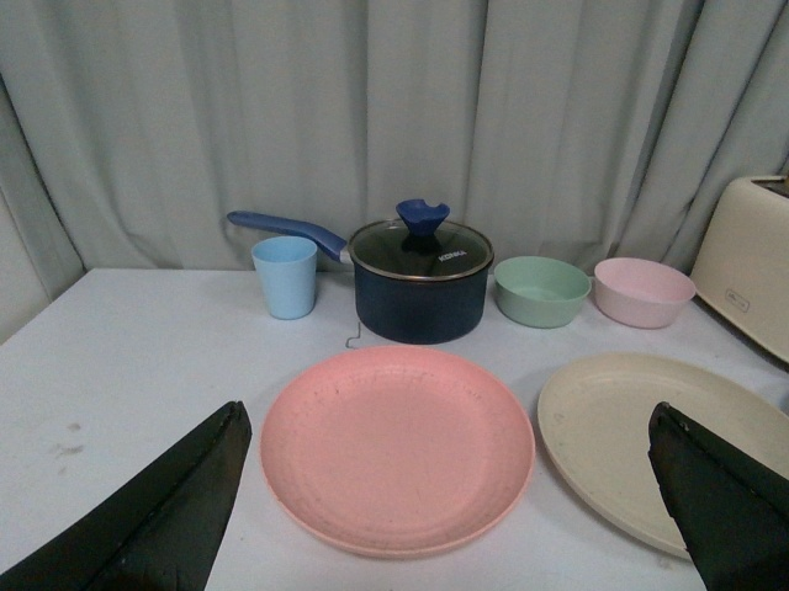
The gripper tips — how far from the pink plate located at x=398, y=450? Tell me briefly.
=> Estimated at 35 cm.
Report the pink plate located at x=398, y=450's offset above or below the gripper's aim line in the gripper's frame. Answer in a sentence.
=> You'd move 26 cm down.
